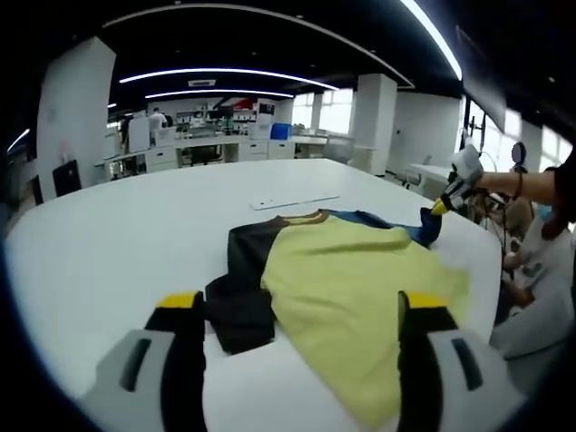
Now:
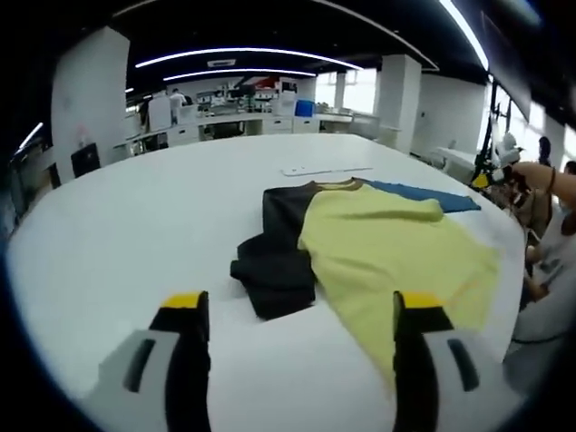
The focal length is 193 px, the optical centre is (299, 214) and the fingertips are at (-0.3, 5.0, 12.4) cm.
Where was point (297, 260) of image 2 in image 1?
[258, 299]
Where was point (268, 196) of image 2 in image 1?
[233, 236]
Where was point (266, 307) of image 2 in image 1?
[230, 343]
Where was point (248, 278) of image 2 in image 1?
[214, 318]
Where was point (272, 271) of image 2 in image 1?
[235, 311]
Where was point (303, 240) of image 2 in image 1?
[265, 280]
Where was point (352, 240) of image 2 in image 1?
[313, 277]
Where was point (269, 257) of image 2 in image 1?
[232, 297]
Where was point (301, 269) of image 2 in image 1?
[261, 308]
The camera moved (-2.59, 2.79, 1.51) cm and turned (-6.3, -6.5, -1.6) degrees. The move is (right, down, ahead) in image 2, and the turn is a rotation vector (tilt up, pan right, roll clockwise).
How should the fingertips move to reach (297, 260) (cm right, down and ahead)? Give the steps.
Match in image 1: (258, 299)
Lens distortion: too large to triangulate
Estimated depth ≈ 22.9 cm
Right of the camera = (x - centre x) × depth / focal length = (297 - 299) × 22.9 / 193 = -0.2 cm
Down from the camera = (y - centre y) × depth / focal length = (260 - 214) × 22.9 / 193 = 5.5 cm
Offset = (right, down, depth) - fingertips = (-0.2, 5.5, 22.9) - (-0.3, 5.0, 12.4) = (0.1, 0.5, 10.5) cm
Would closing now pinch that exact spot? no
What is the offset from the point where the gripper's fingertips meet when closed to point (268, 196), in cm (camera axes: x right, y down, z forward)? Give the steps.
Match in image 1: (233, 236)
Lens distortion: too large to triangulate
Estimated depth ≈ 30.8 cm
Right of the camera = (x - centre x) × depth / focal length = (268 - 299) × 30.8 / 193 = -4.9 cm
Down from the camera = (y - centre y) × depth / focal length = (196 - 214) × 30.8 / 193 = -2.9 cm
Offset = (right, down, depth) - fingertips = (-4.9, -2.9, 30.8) - (-0.3, 5.0, 12.4) = (-4.6, -7.9, 18.4) cm
Would closing now pinch that exact spot? no
